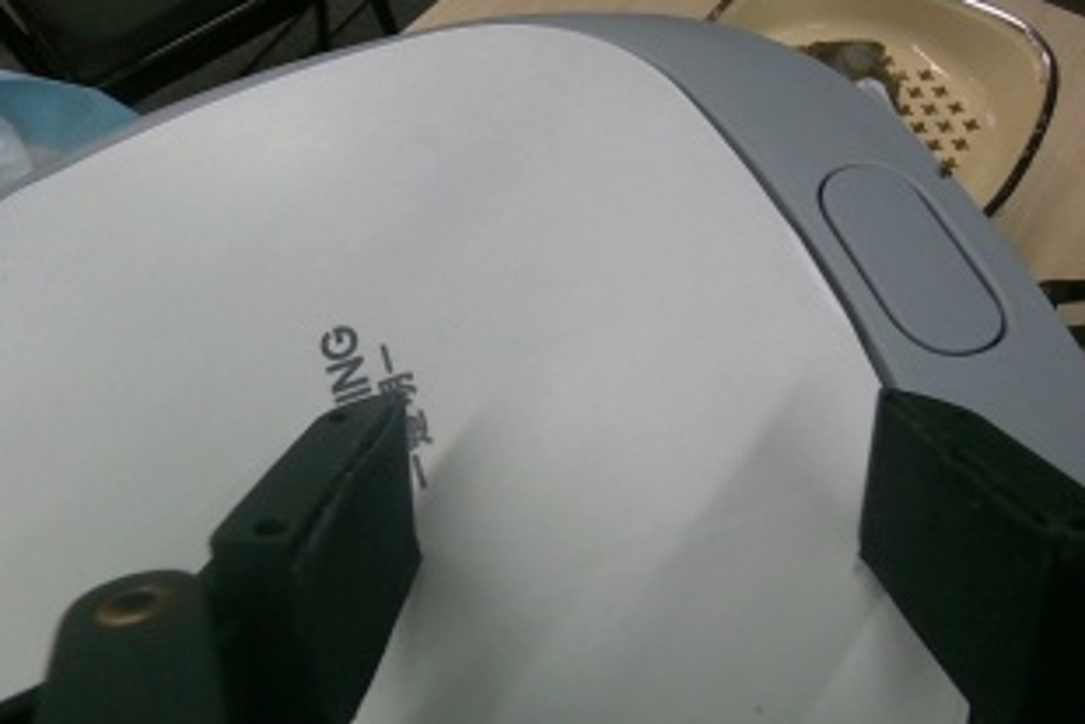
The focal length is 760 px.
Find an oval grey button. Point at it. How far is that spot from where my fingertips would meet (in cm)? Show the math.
Where the fingertips would meet: pixel (636, 439), depth ≈ 11.2 cm
Oval grey button: pixel (911, 253), depth ≈ 12.9 cm
Forward = object depth - fingertip depth = 12.9 - 11.2 = 1.7 cm
Right of the fingertips ≈ 4.9 cm
Down from the fingertips ≈ -3.1 cm
Distance = √(forward² + right² + down²) = √(1.7² + 4.9² + (-3.1)²) = 6.0 cm
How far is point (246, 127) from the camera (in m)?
0.129
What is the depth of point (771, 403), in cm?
9.9
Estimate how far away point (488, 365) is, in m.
0.101
